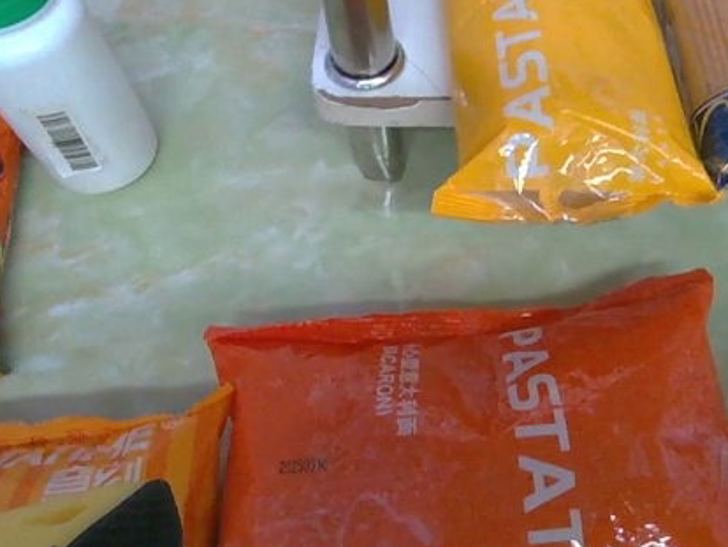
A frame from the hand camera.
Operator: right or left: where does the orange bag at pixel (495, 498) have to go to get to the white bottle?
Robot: left
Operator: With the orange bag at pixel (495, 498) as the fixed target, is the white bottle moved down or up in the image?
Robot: down
